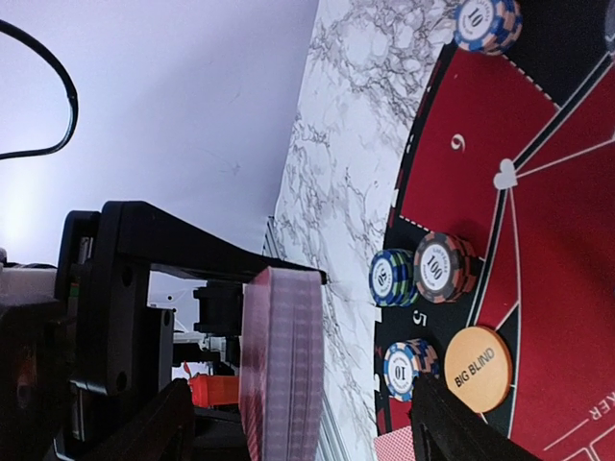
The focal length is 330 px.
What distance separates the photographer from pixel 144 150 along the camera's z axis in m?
0.571

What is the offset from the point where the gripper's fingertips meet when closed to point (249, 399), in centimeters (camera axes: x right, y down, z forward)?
(-1.8, 0.4, 0.5)

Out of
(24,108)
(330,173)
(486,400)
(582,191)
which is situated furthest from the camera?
(24,108)

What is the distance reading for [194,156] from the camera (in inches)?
23.55

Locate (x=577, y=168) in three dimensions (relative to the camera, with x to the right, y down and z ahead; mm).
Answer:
(118, -25, 105)

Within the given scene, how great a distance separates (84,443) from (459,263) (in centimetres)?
19.0

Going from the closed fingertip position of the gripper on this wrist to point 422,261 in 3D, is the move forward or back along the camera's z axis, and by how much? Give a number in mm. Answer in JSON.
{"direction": "forward", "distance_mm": 91}

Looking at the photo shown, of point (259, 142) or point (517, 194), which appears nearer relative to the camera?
point (517, 194)

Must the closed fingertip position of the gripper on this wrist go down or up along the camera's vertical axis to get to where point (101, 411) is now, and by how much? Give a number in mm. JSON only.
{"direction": "down", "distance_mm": 19}

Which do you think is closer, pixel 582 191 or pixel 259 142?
pixel 582 191

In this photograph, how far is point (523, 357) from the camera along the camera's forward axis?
0.125m

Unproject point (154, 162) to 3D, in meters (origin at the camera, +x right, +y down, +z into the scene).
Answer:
(-0.281, -0.126, 0.591)

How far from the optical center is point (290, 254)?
52.1cm

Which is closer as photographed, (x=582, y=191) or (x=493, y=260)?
(x=582, y=191)

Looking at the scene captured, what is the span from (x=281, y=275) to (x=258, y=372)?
29mm

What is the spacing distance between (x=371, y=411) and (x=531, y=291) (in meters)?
0.188

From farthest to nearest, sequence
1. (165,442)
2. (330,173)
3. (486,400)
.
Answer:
(330,173)
(486,400)
(165,442)

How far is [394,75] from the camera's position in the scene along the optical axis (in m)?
0.252

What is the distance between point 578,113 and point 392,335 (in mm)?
194

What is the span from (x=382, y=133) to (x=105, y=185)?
572 millimetres

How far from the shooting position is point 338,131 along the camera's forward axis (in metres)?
0.362

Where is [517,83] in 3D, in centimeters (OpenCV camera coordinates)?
(11.1, -7.4, 13.3)

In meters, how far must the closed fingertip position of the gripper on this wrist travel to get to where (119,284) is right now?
0.073

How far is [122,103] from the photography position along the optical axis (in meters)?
0.508

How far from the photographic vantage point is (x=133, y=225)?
10.5 cm

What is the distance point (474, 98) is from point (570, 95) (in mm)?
66

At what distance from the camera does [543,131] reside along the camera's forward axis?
12.2 centimetres
